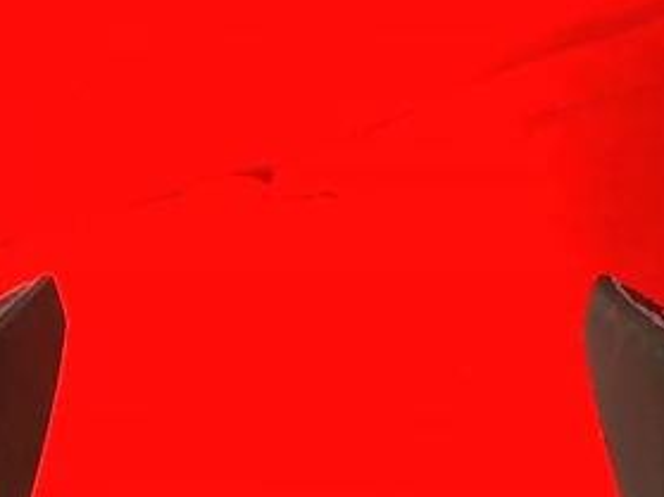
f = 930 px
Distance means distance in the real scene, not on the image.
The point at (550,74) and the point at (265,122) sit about 8.5 centimeters from each other.
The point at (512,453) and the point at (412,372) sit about 3.1 centimeters from each other.
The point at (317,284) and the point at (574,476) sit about 8.0 centimeters from each other.
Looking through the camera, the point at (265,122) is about 24.9 centimeters away.
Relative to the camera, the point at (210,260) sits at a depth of 27.1 centimeters.
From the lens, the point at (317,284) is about 24.4 centimeters away.
